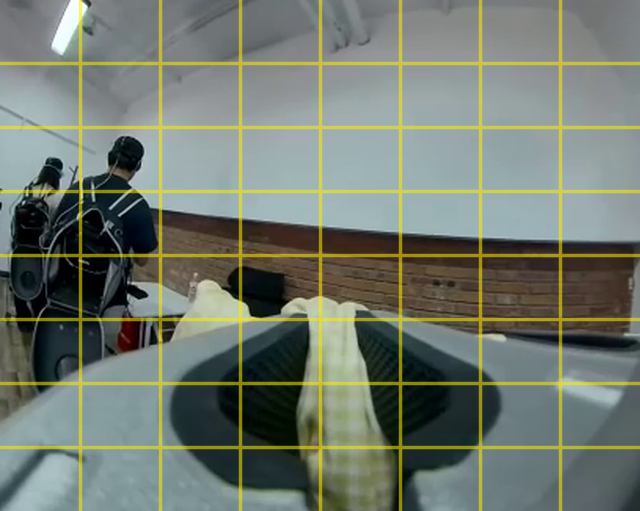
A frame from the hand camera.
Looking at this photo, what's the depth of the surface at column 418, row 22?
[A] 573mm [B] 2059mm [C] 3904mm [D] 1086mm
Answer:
[D]
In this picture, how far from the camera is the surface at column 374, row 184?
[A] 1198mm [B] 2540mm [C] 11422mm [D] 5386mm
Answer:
[A]
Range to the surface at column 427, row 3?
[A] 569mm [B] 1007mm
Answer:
[B]
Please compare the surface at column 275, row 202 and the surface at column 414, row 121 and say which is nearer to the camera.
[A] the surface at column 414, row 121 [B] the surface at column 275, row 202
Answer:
[A]
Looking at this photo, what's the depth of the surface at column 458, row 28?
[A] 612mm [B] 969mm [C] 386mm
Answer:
[B]
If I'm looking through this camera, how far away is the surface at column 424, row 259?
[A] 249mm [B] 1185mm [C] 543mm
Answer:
[B]
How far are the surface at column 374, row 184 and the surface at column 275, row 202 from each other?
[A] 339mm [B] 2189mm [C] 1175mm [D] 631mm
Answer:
[D]
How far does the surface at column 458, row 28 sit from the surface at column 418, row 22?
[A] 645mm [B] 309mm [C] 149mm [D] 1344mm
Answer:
[B]
